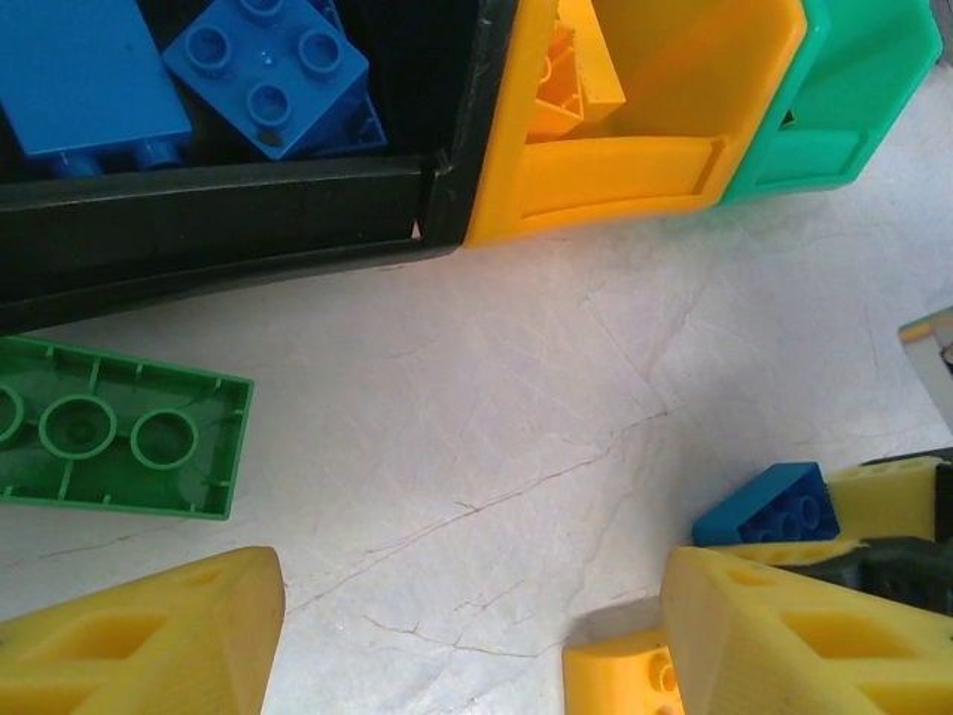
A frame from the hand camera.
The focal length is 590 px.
Query: Select the object farther from the gripper's fingertips: the green lego located at (x=104, y=431) or the blue brick located at (x=785, y=505).
Result: The blue brick.
Query: In the picture, would the green lego located at (x=104, y=431) be moved right or left to get to the orange bin located at (x=703, y=66)?
Result: Right.
Query: Hey, if I nudge the gripper 0.2 m forward, are the fingertips going to end up past the orange bin located at (x=703, y=66)?
Result: Yes.
Query: If someone slid the orange bin located at (x=703, y=66) over to the green lego located at (x=104, y=431), would it travel up or down in the frame?
Result: Down.
